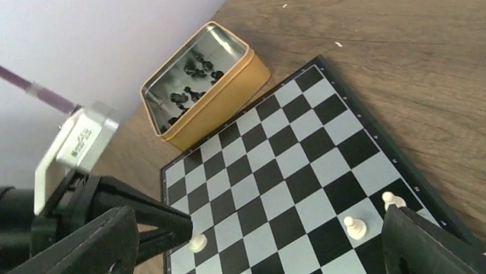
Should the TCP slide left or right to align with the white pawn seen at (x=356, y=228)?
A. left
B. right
B.
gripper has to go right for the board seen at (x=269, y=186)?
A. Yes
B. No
A.
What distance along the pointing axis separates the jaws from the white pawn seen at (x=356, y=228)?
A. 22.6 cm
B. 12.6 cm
B.
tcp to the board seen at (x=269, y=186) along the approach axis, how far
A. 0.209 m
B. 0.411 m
A.
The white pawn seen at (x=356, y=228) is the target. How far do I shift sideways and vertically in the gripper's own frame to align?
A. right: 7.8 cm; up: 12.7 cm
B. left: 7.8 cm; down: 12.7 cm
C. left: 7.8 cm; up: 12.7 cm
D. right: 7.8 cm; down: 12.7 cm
D.
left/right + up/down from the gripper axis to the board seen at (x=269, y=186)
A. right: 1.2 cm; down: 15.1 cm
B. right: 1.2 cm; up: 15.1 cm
A.
